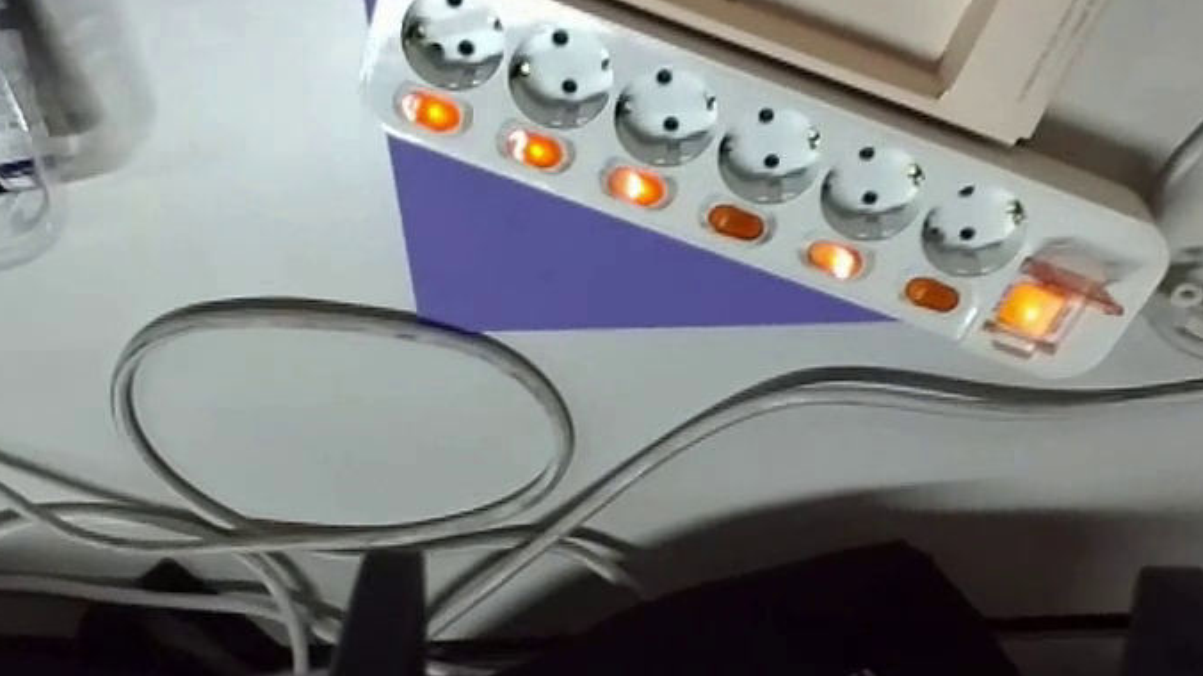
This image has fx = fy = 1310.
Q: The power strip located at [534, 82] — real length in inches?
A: 12
